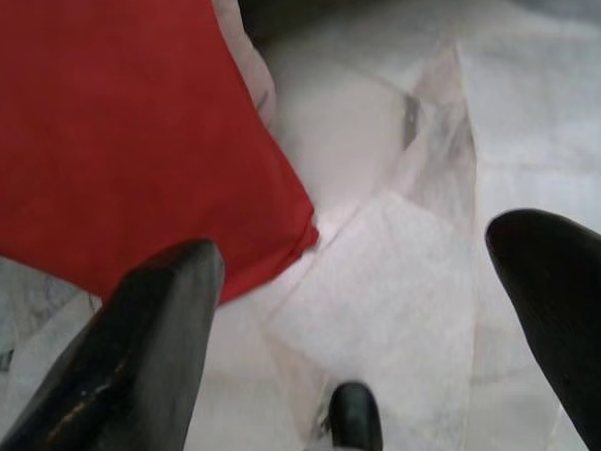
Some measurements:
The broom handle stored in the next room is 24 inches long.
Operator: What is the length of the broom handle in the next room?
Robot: The broom handle is 24 inches long.
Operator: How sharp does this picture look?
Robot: Rather soft and blurry.
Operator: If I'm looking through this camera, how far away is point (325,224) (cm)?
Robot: 66.7 cm
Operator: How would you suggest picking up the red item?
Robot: Pinch it gently by its corner.
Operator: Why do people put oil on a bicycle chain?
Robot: Oil reduces friction and wear and helps keep the chain from rusting.
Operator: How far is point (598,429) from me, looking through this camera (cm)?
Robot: 6.9 cm
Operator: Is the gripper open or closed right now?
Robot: It looks open.
